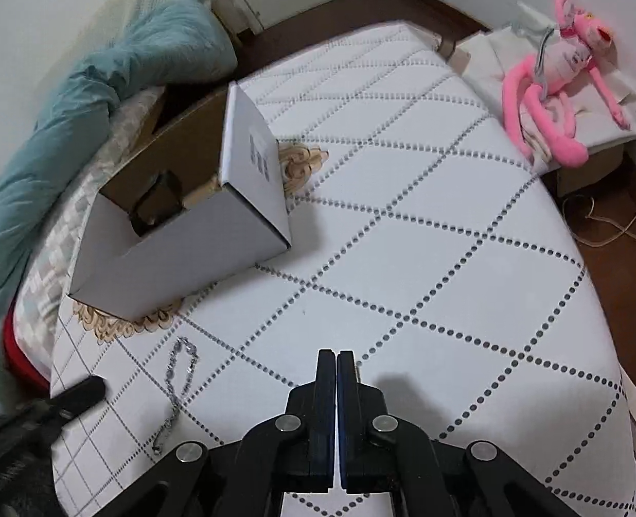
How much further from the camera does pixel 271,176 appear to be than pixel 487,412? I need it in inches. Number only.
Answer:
4.0
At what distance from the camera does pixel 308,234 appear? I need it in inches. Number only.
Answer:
8.3
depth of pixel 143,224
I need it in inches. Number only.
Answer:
10.2
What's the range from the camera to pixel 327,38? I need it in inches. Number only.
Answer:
52.1
